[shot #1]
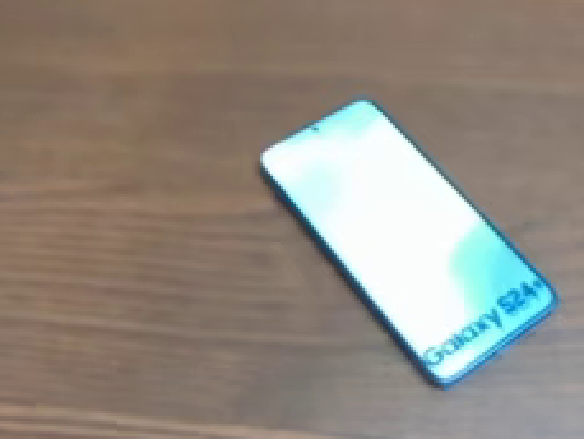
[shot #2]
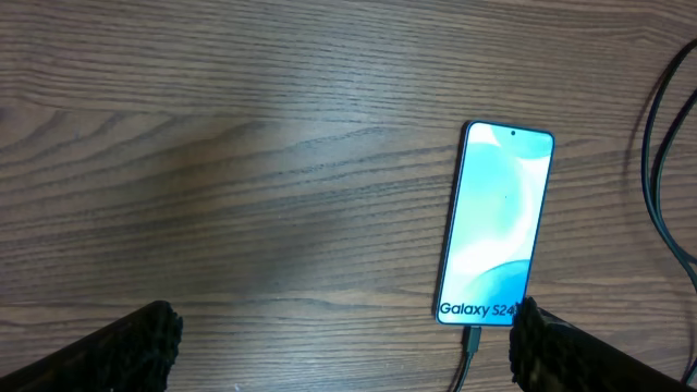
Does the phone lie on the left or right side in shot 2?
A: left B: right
B: right
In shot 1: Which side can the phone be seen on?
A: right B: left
A: right
